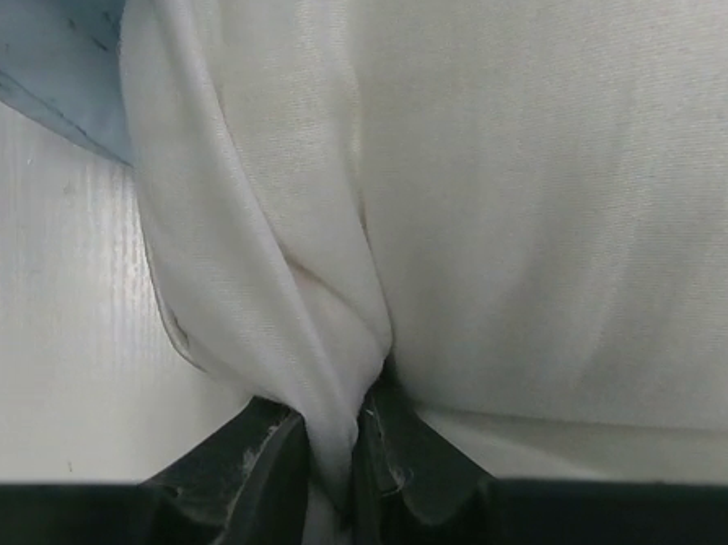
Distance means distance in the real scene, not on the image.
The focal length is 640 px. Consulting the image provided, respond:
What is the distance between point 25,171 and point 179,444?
0.409 feet

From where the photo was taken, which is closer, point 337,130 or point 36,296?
point 337,130

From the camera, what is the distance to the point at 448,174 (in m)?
0.10

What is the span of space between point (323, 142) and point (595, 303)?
47 millimetres

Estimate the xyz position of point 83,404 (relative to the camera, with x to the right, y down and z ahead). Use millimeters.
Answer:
(-111, 52, 247)

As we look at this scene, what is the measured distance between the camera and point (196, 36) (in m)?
0.10

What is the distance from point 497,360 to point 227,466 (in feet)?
0.16

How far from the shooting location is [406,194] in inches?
3.92

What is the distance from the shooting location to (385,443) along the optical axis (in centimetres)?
9.4

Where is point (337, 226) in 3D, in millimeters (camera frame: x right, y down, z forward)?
(-4, -7, 102)

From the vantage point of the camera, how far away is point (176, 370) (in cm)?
24.9

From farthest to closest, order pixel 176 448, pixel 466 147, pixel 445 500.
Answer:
pixel 176 448 → pixel 466 147 → pixel 445 500

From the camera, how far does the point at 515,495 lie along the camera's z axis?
3.4 cm

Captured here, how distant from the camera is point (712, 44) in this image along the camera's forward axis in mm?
83

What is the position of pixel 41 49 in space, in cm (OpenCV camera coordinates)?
(-9.0, -6.2, 17.7)

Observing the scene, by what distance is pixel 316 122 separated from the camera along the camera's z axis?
9.7 centimetres

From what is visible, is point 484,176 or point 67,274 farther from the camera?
point 67,274

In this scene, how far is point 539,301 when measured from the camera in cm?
9.8

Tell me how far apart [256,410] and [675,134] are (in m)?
0.08

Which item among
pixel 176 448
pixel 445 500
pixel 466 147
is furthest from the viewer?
pixel 176 448

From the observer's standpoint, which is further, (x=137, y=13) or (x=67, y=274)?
(x=67, y=274)

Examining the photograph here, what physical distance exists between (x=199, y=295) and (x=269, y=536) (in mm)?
46
